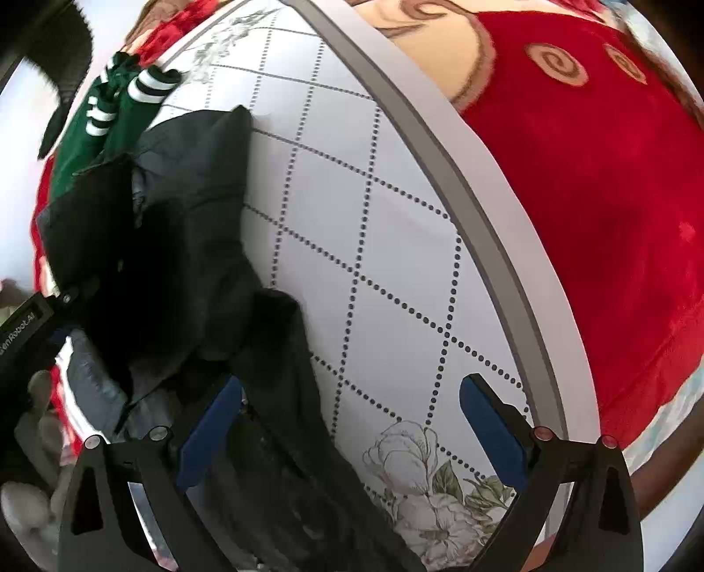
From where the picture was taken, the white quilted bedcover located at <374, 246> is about 0.154 metres away.
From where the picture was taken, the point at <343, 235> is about 0.158 metres away.
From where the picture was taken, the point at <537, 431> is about 0.062 metres away.
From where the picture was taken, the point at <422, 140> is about 0.146 metres away.
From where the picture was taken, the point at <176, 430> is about 0.060 metres away.
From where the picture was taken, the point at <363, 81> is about 0.152 metres away.
